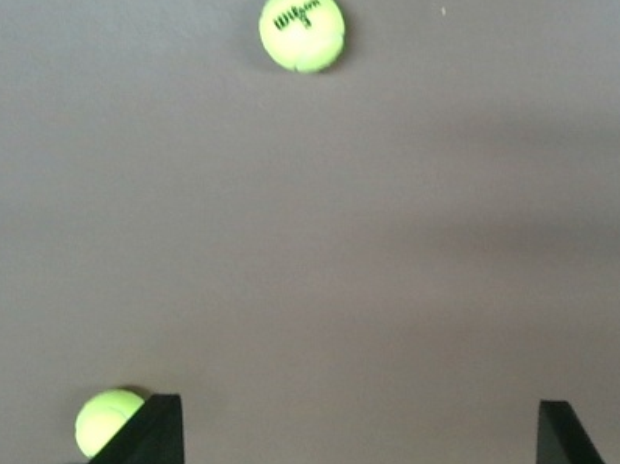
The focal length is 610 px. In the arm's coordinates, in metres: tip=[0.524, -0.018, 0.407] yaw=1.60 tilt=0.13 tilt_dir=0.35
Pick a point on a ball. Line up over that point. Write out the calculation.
Ball: pixel (302, 27)
Going straight down, the gripper lands at: (369, 181)
Offset right in the picture ≈ -0.049 m
Offset up in the picture ≈ 0.135 m
Picture right, in the arm's axes = (cos(yaw), sin(yaw)) = (cos(1.60), sin(1.60)) = (-0.029, 1.000)
Picture up, in the arm's axes = (-sin(yaw), cos(yaw)) = (-1.000, -0.029)
Move = offset right · picture right + offset up · picture up = -0.049 · (-0.029, 1.000) + 0.135 · (-1.000, -0.029) = (-0.134, -0.053) m
Goal = tip + move = (0.524, -0.018) + (-0.134, -0.053) = (0.390, -0.071) m
Length of the move = √((-0.134)² + (-0.053)²) = 0.144 m
Lined up before the move (within 0.02 m)? 0.144 ≥ 0.02, so no
